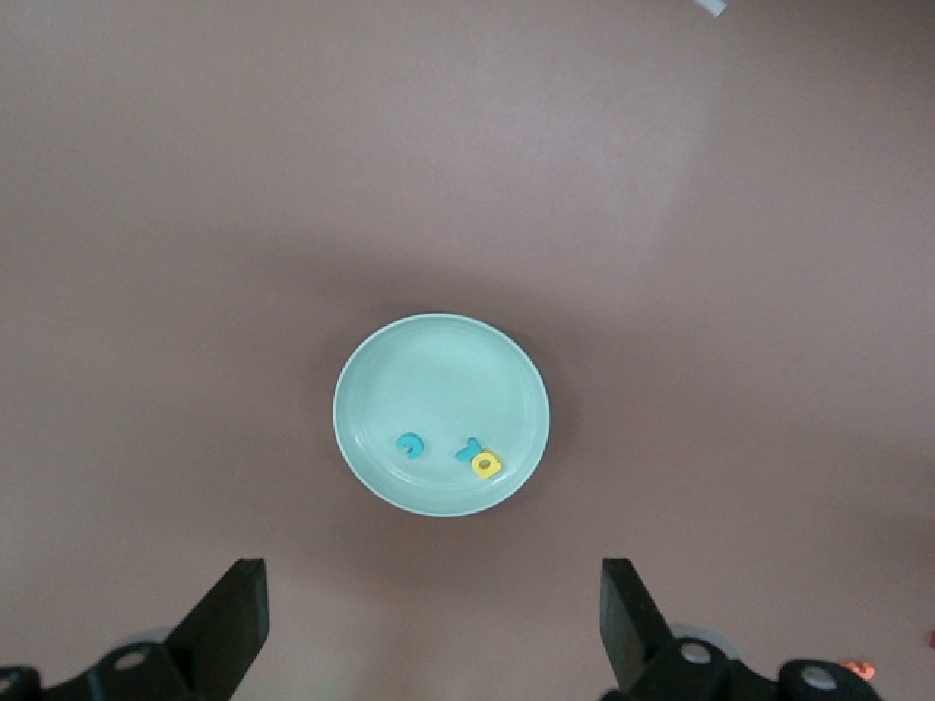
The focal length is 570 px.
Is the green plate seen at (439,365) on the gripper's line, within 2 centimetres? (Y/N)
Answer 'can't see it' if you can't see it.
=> N
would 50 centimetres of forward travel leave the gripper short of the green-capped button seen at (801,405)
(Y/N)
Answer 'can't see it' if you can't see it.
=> can't see it
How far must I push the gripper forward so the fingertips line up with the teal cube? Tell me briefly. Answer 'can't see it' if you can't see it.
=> can't see it
